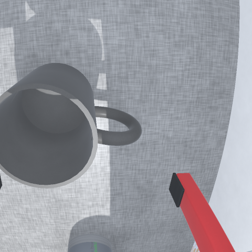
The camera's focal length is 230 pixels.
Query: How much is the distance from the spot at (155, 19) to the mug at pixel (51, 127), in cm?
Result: Just about 14.7 centimetres.
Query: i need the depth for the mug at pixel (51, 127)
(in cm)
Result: It's about 22.1 centimetres away.
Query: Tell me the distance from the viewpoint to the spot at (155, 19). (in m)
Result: The depth is 0.200 metres.
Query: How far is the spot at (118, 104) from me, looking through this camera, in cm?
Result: 22.7 centimetres or so.
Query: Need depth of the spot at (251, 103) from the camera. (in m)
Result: The depth is 0.658 metres.
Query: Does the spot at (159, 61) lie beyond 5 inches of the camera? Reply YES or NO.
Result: YES
